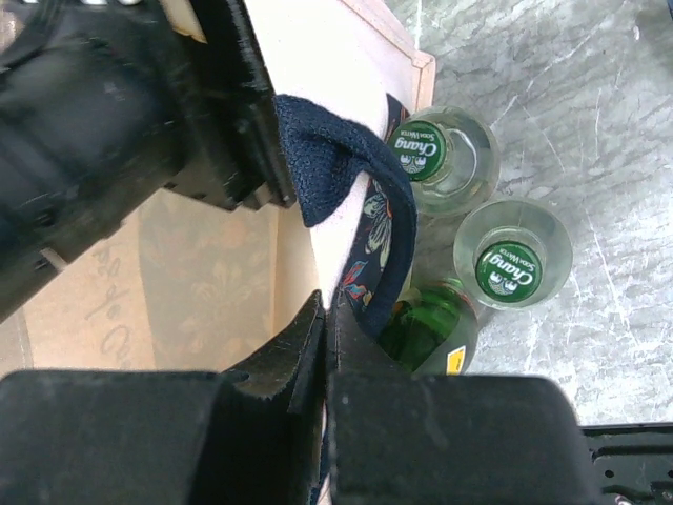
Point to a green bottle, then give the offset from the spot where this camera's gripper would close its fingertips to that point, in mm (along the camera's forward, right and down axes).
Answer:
(431, 331), offset (111, 60, 33)

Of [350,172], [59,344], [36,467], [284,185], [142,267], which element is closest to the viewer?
[36,467]

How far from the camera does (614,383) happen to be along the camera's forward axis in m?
0.314

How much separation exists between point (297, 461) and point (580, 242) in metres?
0.314

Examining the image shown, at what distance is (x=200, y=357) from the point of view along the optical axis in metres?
0.339

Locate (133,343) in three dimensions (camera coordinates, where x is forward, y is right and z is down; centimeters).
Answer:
(27.6, -14.2, 6.3)

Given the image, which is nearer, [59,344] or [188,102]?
[188,102]

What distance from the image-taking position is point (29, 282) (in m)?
0.118

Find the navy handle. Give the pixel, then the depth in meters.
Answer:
[347, 168], 0.132 meters

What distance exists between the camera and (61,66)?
0.393ft

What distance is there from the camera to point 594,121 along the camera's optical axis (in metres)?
0.299

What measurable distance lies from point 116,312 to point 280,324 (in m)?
0.179

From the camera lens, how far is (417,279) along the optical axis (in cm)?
36.3

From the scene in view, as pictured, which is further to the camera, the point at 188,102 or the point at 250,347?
the point at 250,347

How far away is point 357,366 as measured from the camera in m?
0.081

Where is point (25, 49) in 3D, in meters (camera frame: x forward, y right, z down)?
(0.126, -0.098, -0.061)

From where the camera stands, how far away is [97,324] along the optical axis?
0.821 ft

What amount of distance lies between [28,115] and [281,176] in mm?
82

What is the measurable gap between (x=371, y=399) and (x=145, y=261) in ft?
0.923
